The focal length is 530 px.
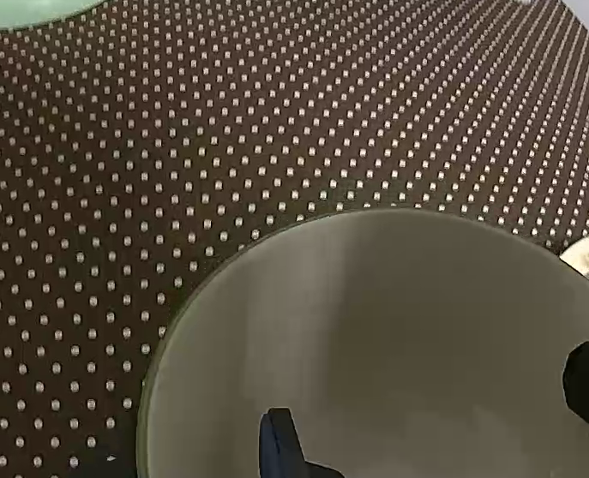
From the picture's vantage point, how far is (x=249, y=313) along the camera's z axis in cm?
12.2

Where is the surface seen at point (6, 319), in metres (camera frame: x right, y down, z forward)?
(-0.136, 0.037, 0.221)

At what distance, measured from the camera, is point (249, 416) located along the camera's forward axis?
0.403ft

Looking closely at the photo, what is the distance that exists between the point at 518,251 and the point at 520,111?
294 millimetres

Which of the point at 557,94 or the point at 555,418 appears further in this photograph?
the point at 557,94

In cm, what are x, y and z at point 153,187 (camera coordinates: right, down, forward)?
(-7.6, -2.9, 28.0)

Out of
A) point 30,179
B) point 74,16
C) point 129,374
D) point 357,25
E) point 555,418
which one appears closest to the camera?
point 555,418

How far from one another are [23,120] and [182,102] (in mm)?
102

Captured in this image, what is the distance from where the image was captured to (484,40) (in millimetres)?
439

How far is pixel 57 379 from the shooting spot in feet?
0.696

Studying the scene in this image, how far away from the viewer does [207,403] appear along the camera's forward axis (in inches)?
4.29

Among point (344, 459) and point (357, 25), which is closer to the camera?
point (344, 459)

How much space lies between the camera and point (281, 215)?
28.3 cm

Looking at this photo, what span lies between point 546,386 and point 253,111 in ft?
0.804

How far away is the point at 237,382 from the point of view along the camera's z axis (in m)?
0.119

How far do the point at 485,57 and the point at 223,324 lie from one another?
400 millimetres

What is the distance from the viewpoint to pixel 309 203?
29.0 centimetres

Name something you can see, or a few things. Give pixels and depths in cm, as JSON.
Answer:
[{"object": "large grey-green bowl", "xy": [385, 373], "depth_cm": 14.8}]
